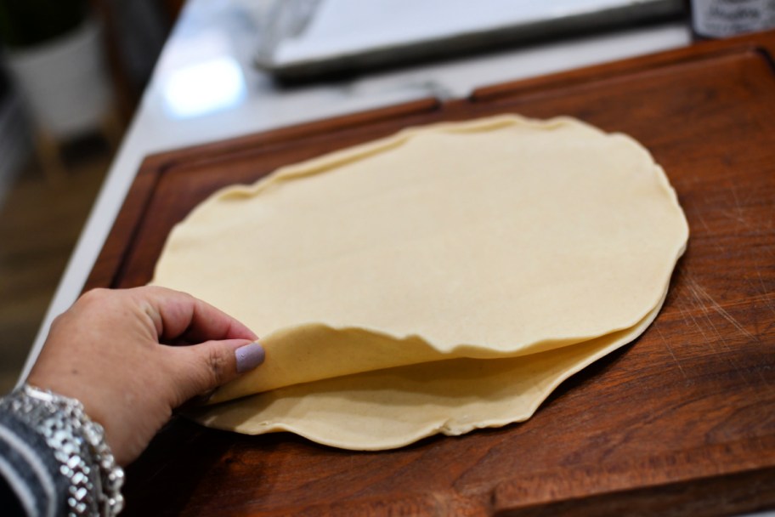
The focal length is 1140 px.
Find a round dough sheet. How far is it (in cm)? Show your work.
Pixel: (430, 268)
Opposite edges: (154, 281), (685, 221)
Apparent size = √((685 - 154)² + (281 - 221)²) = 534 px
Real size ≈ 28.0 cm
Depth = focal length × real size / apparent size = 1140 × 28.0 / 534 = 59.8 cm
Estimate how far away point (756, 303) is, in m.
0.534
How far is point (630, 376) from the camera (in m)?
0.520
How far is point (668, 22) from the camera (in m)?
0.766
